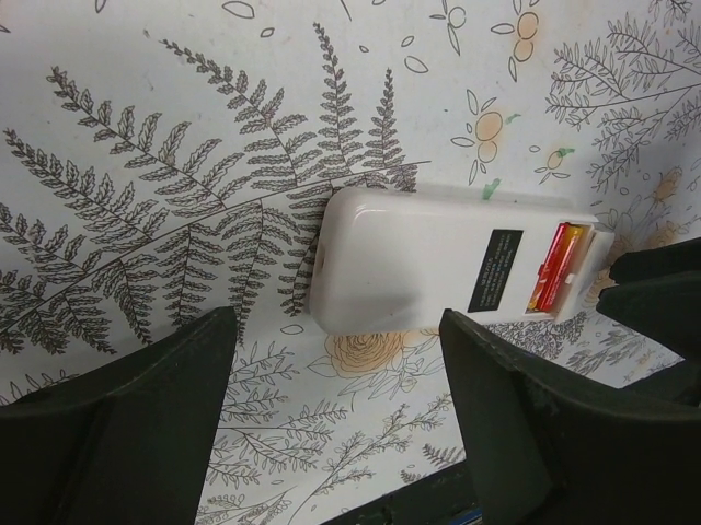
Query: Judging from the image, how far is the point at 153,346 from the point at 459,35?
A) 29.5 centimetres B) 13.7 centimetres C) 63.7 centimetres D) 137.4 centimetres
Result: B
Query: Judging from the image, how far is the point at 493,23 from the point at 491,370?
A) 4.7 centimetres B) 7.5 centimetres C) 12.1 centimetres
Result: C
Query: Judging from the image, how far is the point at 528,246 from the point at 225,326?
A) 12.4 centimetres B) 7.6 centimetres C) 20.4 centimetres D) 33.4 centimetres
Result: A
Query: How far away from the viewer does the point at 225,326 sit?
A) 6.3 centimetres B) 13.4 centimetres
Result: B
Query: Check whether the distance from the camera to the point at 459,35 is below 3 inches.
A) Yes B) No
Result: B
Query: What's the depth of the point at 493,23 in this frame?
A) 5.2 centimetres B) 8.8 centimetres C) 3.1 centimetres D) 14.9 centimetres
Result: D
